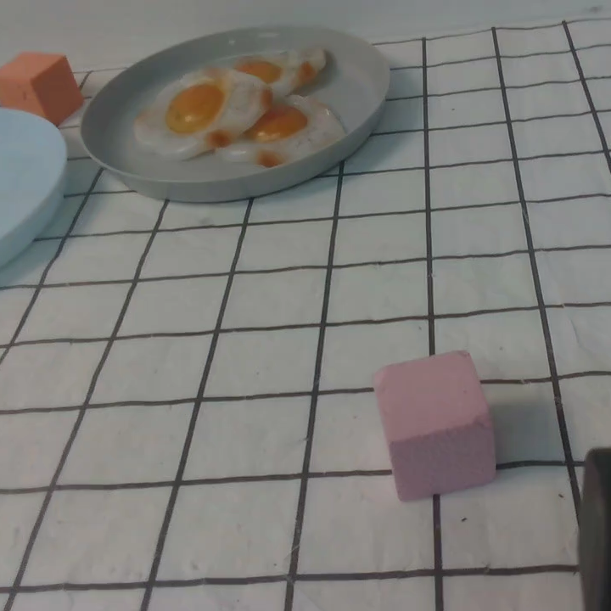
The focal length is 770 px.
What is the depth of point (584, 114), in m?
0.444
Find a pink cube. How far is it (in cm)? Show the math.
Position in the image: (437, 424)
Endpoints: (423, 358), (452, 491)
Apparent size = sqrt((452 - 423)^2 + (491 - 358)^2) = 136 px
Actual size: about 4.7 cm
Distance = focal length * actual size / apparent size = 770 * 4.7 / 136 = 26.6 cm
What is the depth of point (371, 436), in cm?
29.4
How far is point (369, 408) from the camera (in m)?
0.304
